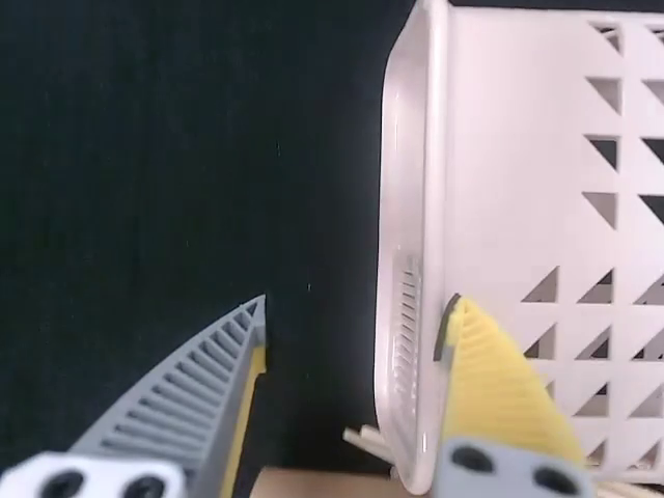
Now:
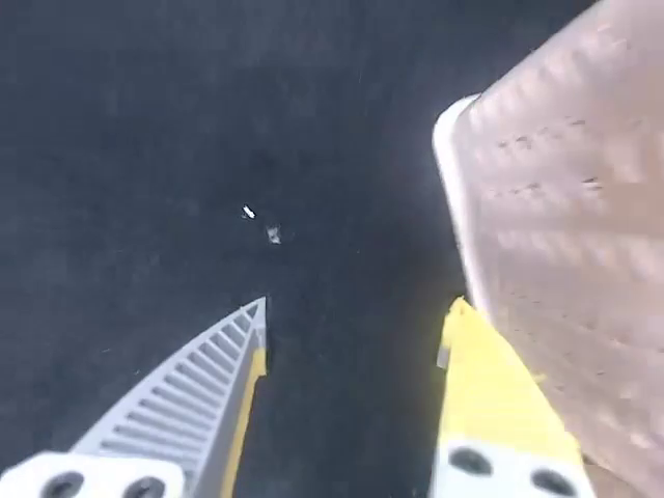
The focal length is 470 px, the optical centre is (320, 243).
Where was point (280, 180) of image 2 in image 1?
out of view
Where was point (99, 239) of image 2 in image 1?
out of view
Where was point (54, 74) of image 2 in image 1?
out of view
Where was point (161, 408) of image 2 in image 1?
on the gripper
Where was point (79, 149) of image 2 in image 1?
out of view
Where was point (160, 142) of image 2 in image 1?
out of view
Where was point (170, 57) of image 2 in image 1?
out of view
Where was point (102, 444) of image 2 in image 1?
on the gripper
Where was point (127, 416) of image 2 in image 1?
on the gripper
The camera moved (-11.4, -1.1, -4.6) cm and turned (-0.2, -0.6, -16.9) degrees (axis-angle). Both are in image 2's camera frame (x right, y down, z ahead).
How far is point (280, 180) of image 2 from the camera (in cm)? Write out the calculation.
In image 1: out of view, so can't triangulate
Depth: about 22.8 cm
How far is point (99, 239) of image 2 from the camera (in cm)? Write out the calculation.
In image 1: out of view, so can't triangulate
Depth: about 23.2 cm
